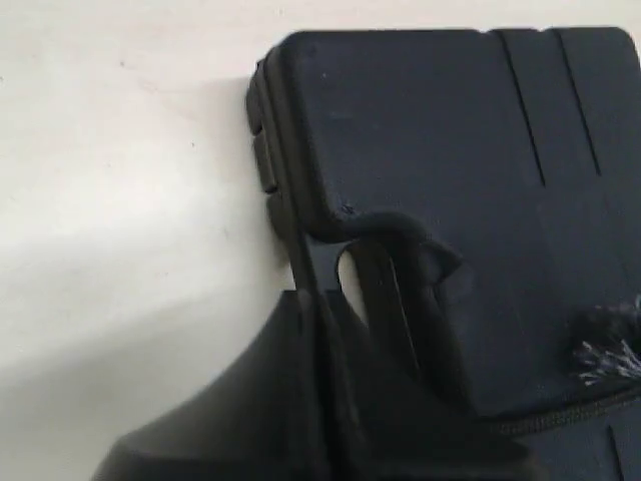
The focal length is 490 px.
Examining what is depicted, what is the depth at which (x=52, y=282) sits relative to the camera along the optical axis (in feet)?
0.64

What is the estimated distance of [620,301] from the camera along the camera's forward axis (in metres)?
0.23

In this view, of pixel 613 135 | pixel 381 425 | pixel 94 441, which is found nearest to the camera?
pixel 381 425

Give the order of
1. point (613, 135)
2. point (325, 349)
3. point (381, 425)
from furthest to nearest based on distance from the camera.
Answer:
point (613, 135), point (325, 349), point (381, 425)

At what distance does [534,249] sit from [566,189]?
0.04 m

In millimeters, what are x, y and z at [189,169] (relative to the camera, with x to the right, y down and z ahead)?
(-58, -22, 221)

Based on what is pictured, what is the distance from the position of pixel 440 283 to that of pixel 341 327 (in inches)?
4.18

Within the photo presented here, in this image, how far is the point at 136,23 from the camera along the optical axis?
0.730 ft

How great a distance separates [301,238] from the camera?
191 millimetres

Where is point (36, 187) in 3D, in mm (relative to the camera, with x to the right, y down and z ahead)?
(-111, -12, 197)

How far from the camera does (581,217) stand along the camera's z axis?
0.23 metres

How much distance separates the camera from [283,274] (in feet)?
0.76

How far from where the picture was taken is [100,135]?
0.21m

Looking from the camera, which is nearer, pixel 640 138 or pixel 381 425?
pixel 381 425

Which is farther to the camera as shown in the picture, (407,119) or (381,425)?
(407,119)

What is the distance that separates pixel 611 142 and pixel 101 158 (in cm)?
23.5

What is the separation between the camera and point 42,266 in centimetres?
19.4

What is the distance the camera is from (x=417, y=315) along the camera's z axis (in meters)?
0.19

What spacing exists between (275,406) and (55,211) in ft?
0.55

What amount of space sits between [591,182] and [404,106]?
0.10 metres

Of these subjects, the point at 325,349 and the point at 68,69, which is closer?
the point at 325,349

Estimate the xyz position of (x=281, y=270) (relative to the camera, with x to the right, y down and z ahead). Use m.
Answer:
(-0.017, 0.024, 0.231)

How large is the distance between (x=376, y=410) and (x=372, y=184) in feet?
0.43
